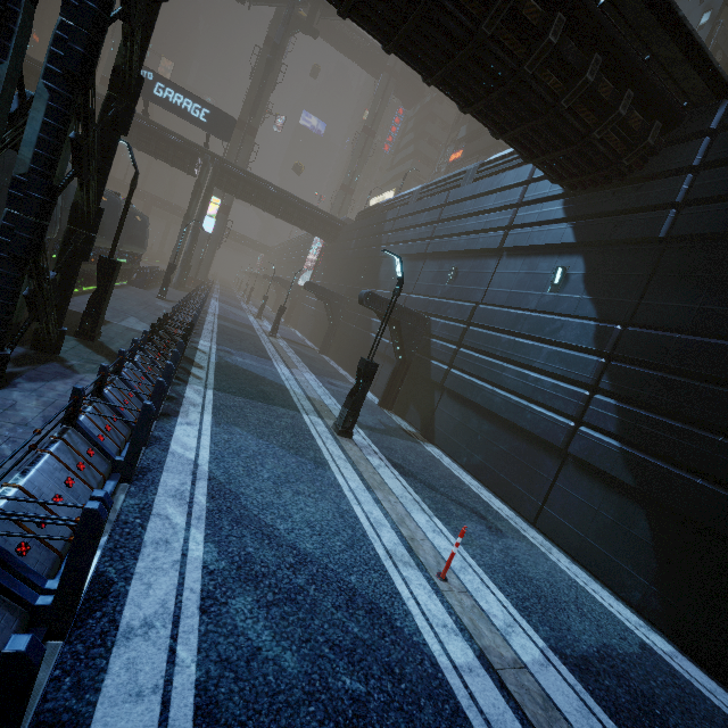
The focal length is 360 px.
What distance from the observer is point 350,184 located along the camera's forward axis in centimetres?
5606

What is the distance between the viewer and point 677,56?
864 cm

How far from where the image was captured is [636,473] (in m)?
8.18

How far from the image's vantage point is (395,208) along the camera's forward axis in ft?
89.2

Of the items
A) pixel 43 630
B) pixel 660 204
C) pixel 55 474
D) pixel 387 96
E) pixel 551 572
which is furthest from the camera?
pixel 387 96

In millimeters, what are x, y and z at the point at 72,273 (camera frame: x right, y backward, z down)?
(-6732, -8398, -2086)

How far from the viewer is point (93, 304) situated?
10.4 m

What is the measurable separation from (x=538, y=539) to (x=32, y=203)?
12656mm

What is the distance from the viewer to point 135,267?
27.1 m

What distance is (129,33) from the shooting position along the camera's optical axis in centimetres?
716

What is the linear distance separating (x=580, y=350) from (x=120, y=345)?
13971 millimetres

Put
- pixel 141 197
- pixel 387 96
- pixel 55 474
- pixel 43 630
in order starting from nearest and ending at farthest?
pixel 43 630
pixel 55 474
pixel 387 96
pixel 141 197

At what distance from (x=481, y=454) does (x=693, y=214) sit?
8.61m

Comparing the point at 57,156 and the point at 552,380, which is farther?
the point at 552,380

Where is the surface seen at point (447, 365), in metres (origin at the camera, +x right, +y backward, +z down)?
(3.59, -15.62, 0.07)

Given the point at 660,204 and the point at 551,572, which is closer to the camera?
the point at 551,572

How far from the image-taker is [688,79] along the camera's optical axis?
9.08m

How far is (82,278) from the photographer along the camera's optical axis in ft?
56.6

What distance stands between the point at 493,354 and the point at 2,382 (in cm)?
1310

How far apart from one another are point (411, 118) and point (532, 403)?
7055cm

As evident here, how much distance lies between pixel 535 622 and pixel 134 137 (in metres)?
38.8

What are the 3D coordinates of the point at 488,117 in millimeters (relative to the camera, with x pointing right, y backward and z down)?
(3550, -10375, -7019)

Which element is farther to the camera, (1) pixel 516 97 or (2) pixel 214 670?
(1) pixel 516 97
